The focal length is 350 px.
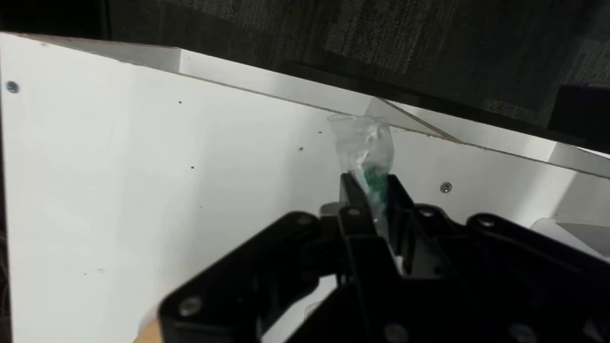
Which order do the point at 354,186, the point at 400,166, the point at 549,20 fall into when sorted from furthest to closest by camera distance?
the point at 549,20, the point at 400,166, the point at 354,186

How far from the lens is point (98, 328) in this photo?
28.4 centimetres

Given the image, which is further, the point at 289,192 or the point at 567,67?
the point at 567,67

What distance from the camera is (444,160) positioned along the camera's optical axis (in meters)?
0.241

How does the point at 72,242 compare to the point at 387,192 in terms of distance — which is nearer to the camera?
the point at 387,192

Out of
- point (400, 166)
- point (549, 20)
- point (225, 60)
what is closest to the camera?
point (400, 166)

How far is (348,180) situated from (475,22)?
98.4 cm

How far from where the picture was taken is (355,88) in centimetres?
52.7

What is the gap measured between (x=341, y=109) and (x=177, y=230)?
33.5cm

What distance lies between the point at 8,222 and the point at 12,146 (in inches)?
2.37

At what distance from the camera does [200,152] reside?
238 millimetres

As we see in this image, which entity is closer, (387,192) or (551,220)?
(387,192)

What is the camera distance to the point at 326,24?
0.943 m

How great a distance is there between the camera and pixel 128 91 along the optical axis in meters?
0.225

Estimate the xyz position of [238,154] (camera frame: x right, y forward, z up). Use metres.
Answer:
(-0.046, 0.238, 0.013)

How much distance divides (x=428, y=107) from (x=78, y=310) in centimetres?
49.4

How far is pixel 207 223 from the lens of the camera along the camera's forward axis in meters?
0.254

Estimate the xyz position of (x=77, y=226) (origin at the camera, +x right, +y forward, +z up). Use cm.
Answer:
(-16.7, 25.5, -3.9)

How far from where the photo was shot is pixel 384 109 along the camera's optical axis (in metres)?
0.424

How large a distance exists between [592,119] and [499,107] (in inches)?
8.49

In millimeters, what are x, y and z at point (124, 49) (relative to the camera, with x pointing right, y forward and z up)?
(-178, 341, 121)

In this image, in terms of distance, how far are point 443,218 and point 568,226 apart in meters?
0.184

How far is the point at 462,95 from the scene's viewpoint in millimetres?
1002
